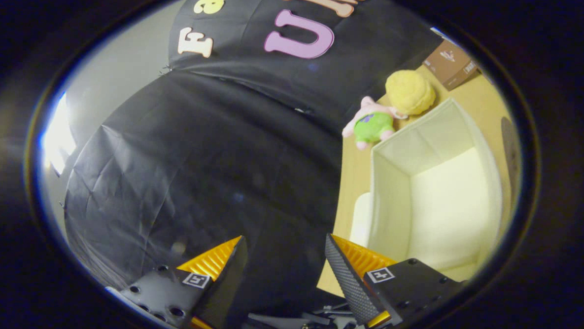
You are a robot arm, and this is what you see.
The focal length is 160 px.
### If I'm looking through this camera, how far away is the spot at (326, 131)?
About 102.8 cm.

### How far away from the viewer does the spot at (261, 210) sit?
About 68.9 cm.

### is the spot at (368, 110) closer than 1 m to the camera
Yes.

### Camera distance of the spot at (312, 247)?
About 69.9 cm.

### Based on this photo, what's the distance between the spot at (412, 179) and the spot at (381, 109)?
About 29.7 cm.

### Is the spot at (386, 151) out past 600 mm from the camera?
No.

